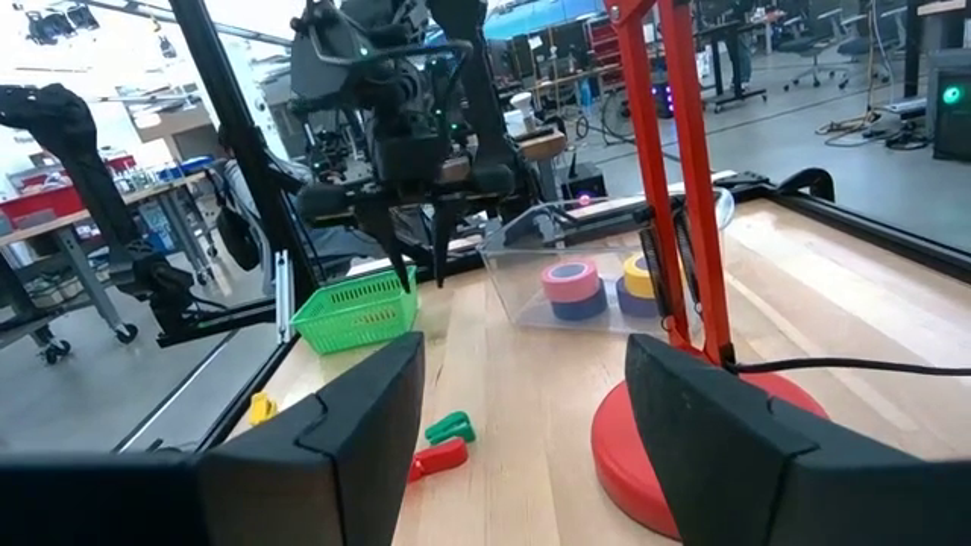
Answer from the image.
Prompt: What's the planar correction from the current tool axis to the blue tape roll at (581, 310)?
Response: right 8.8cm / down 15.7cm

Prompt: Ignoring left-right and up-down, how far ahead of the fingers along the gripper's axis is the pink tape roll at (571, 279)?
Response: 35.2cm

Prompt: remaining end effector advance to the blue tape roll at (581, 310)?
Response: 35.7cm

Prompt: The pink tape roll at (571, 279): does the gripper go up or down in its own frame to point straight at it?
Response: down

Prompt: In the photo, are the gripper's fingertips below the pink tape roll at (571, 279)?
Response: yes

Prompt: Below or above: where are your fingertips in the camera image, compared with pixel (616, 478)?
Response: above

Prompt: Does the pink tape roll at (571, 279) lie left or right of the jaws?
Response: right

